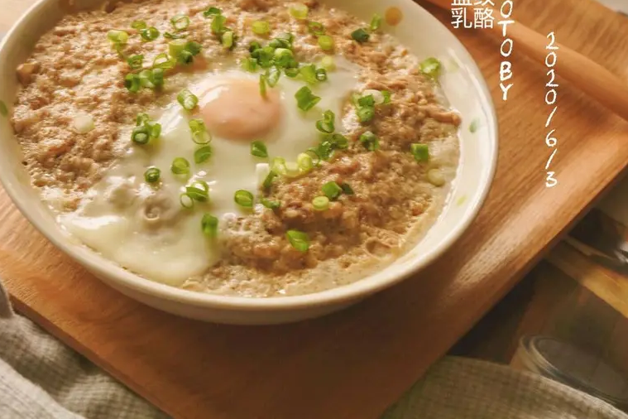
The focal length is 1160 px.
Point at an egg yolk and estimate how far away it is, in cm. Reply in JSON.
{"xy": [239, 110], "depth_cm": 42.8}
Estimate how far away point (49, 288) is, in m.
0.413
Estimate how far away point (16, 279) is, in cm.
41.4
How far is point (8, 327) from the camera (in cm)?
39.0
